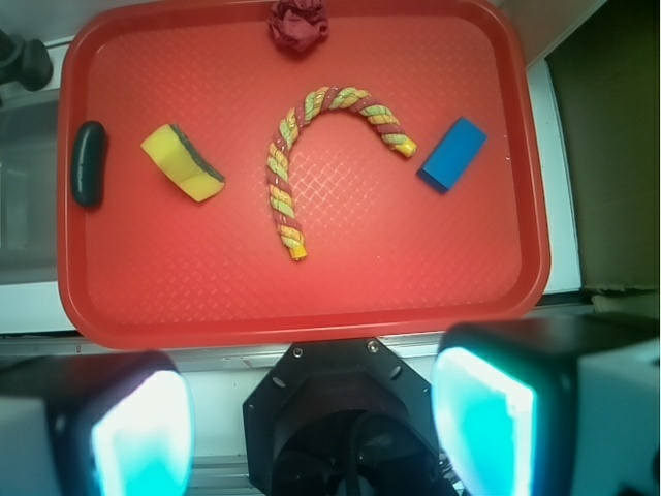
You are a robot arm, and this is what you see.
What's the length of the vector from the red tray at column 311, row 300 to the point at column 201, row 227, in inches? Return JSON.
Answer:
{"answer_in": 4}
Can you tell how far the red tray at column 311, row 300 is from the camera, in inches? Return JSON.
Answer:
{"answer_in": 11}
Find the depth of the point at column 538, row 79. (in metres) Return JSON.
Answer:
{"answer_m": 0.30}
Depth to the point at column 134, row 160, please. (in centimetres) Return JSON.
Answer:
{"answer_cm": 29}
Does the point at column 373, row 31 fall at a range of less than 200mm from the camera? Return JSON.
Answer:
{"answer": false}
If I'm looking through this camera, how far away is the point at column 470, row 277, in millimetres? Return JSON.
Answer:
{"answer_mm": 283}
